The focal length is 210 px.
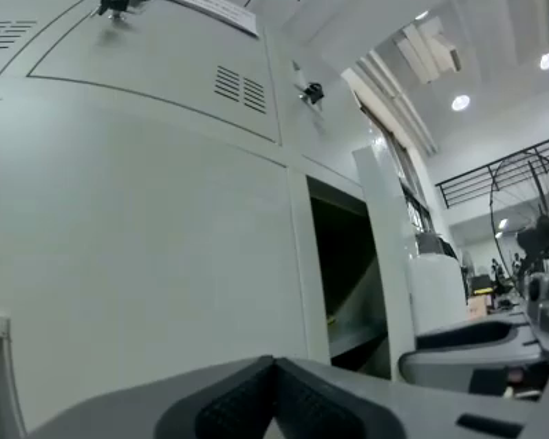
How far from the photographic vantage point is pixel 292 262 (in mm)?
183

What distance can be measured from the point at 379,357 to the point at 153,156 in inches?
20.14

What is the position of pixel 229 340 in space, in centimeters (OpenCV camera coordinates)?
(-3.1, 8.0, 12.2)

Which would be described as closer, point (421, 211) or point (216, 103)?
point (216, 103)

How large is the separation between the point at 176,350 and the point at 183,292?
0.04 metres

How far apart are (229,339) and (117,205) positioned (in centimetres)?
11.3

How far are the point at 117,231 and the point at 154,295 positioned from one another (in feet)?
0.15

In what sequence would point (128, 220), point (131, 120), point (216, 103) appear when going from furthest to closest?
1. point (216, 103)
2. point (131, 120)
3. point (128, 220)

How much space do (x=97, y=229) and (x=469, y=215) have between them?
586.8 centimetres

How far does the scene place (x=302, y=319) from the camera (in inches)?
6.48

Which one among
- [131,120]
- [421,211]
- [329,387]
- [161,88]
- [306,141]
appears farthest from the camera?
[421,211]

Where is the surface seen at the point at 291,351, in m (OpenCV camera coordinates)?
(0.013, 0.106, 0.145)

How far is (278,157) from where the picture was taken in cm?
22.7

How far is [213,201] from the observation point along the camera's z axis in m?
0.16

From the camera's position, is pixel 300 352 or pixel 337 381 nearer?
pixel 337 381

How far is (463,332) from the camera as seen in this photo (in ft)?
0.42

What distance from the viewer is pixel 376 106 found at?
12.477ft

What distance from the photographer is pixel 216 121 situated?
19.2cm

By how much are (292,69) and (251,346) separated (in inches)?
17.32

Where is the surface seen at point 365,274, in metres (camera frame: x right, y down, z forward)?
(0.208, 0.122, 0.437)

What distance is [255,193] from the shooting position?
0.612ft

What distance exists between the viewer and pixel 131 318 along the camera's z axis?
94 mm

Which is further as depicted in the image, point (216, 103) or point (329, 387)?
point (216, 103)
